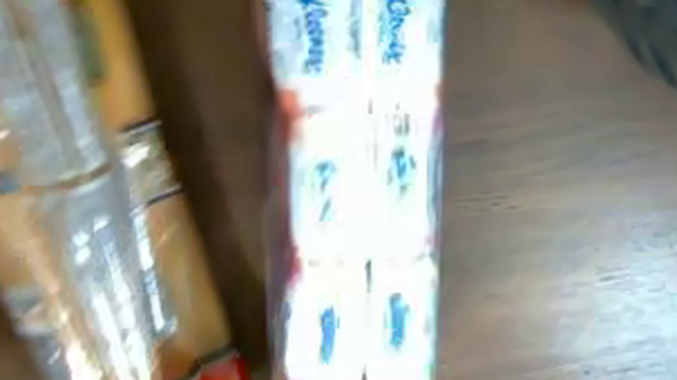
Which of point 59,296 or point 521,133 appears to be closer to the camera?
point 59,296

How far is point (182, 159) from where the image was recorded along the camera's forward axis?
30.6 centimetres

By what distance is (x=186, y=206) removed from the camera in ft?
0.989

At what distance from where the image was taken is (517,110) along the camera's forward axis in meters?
0.321

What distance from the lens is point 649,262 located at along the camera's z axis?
363 mm

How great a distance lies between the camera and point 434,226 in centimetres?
26.2

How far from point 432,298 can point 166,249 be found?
104mm

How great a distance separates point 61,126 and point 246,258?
0.107 metres

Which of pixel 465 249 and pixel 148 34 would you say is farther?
pixel 465 249

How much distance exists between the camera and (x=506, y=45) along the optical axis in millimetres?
310

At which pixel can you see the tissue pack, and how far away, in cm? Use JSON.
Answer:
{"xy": [349, 124], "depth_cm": 23.8}

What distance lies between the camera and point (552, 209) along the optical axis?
0.343m

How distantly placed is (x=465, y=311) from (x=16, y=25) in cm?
23.3

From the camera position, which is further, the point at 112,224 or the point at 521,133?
the point at 521,133

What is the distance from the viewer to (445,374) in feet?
1.204

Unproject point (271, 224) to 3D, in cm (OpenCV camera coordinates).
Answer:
(-2.6, 1.3, 28.9)

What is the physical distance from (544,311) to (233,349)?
0.153 m

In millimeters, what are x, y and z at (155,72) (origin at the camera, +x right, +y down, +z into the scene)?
(-73, -47, 291)
